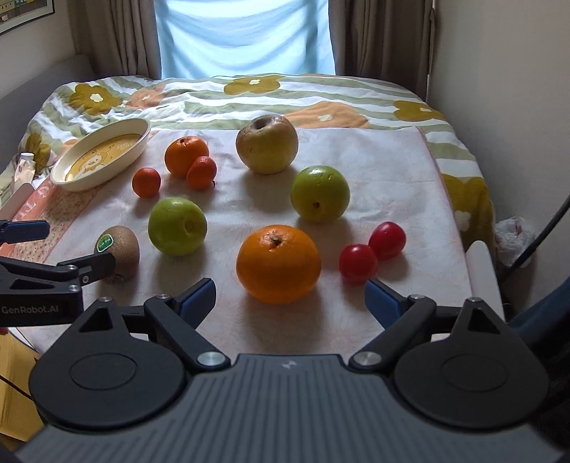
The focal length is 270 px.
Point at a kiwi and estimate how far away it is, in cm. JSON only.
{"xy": [117, 240], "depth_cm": 20.0}
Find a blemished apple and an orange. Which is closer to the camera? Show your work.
Blemished apple: pixel (268, 143), depth ~ 27.6 cm
Orange: pixel (278, 264), depth ~ 17.1 cm
Comparison: 17.1 < 27.6
Closer to the camera: orange
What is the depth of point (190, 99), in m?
1.016
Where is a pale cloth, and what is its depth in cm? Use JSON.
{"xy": [390, 172], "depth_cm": 30.5}
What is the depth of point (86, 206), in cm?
29.1
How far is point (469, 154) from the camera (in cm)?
61.9
